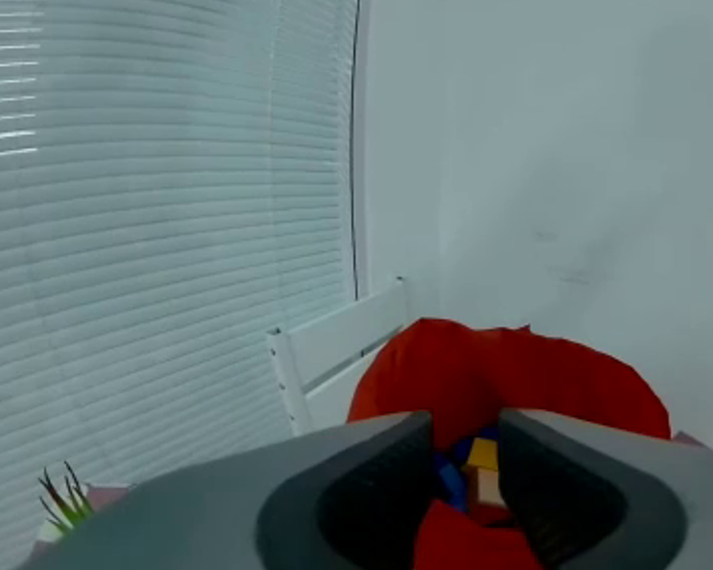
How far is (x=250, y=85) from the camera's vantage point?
469 mm

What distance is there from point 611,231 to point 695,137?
272 mm

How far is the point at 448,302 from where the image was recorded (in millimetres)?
868

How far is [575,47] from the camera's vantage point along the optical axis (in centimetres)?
42.6

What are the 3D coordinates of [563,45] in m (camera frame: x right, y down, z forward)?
(0.411, -0.544, 0.444)

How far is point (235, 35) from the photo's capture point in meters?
0.43

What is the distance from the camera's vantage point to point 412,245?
75.8 cm

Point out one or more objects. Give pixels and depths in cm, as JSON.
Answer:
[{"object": "red container", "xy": [517, 366], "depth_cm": 20.5}]

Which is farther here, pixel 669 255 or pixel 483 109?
pixel 483 109

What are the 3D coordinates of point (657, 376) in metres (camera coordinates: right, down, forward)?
(0.667, 0.236, 0.456)

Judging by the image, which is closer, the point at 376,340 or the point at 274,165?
the point at 274,165

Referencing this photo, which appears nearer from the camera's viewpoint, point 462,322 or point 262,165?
point 262,165

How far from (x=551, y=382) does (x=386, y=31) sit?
2.411ft

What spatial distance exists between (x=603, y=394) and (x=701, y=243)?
55.7 cm

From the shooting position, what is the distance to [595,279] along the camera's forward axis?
533mm

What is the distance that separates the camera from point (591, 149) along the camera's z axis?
46.9 cm

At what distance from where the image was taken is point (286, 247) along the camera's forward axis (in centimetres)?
58.6

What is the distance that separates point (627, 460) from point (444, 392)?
17.7cm
